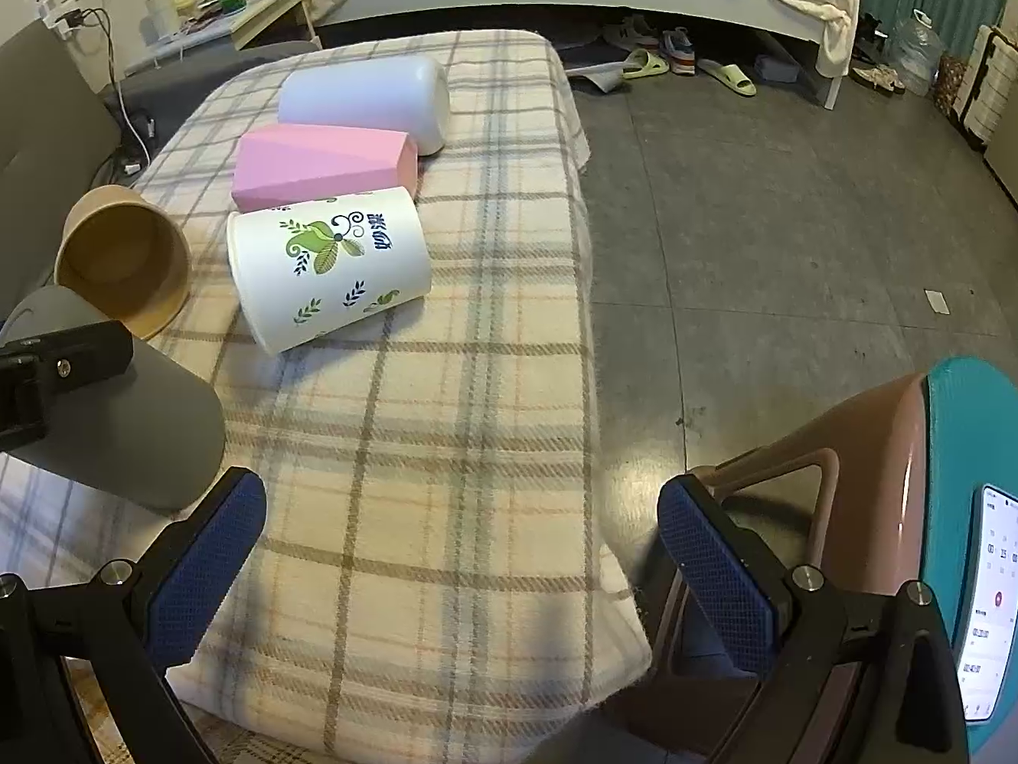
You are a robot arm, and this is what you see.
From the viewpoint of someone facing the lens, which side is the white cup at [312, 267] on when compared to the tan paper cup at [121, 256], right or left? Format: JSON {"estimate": "left"}
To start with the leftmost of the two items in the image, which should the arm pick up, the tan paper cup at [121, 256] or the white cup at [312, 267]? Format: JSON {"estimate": "the tan paper cup"}
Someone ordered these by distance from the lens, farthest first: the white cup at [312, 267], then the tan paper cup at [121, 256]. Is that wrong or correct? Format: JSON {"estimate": "wrong"}
